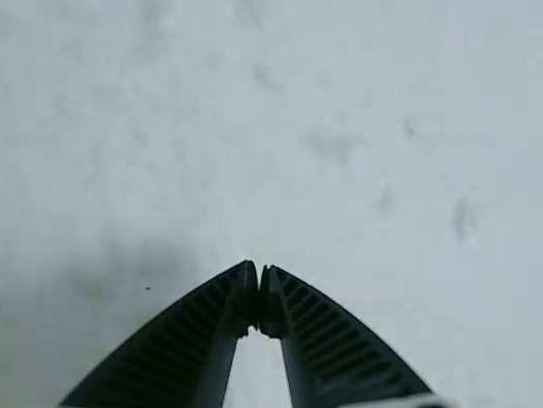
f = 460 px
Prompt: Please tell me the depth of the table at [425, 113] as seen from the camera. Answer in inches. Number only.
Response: 6.5

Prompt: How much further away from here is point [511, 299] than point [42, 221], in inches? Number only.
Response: 1.7

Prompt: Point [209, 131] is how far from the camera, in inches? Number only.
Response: 5.5

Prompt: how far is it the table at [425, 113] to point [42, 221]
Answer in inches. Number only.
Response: 5.0

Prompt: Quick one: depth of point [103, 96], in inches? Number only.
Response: 5.2

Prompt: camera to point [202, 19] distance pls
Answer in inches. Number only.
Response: 5.7

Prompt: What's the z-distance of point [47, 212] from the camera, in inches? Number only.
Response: 4.8

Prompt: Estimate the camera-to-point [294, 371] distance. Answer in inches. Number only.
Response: 3.7

